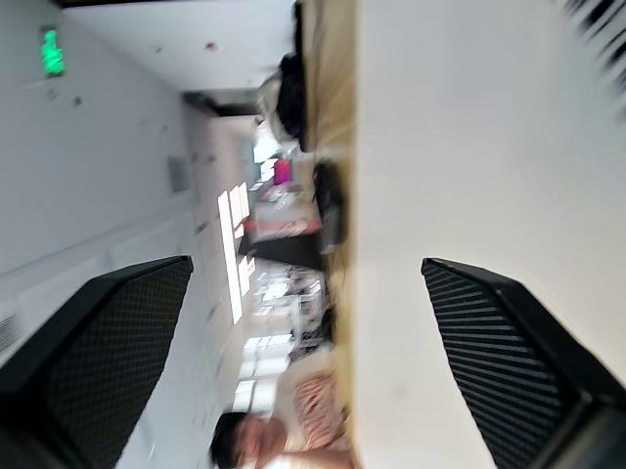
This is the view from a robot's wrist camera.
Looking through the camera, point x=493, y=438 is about 0.068 m away.
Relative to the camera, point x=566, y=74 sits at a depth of 0.090 m.
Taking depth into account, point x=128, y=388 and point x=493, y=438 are 0.085 m apart.
